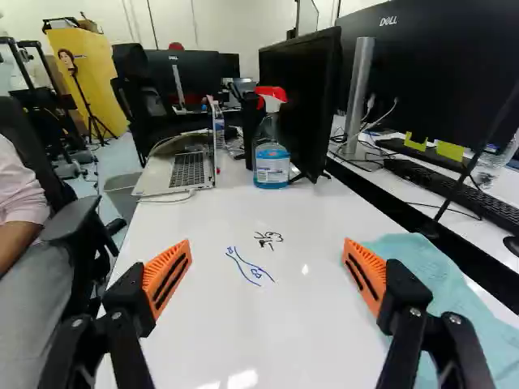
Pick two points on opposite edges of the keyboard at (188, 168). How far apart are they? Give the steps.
Real size ~ 9.9 cm
Edges: (173, 169), (203, 168)
Apparent size = sqrt((203 - 173)**2 + (169 - 168)**2) = 30 px
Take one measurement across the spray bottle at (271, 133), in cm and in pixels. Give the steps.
Real size ~ 26.2 cm
Edges: (271, 87), (271, 188)
Apparent size = 188 - 87 = 101 px
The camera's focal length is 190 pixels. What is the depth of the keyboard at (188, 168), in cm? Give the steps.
Depth = focal length * real size / apparent size = 190 * 9.9 / 30 = 62.7 cm
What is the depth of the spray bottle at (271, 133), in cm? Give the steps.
Depth = focal length * real size / apparent size = 190 * 26.2 / 101 = 49.3 cm
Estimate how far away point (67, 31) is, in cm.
210.9
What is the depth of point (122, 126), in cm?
342.8
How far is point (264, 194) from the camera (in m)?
0.560
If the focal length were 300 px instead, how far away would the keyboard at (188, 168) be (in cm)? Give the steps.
Depth = focal length * real size / apparent size = 300 * 9.9 / 30 = 99.0 cm
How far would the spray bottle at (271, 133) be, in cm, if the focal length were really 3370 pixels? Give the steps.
Depth = focal length * real size / apparent size = 3370 * 26.2 / 101 = 874.2 cm
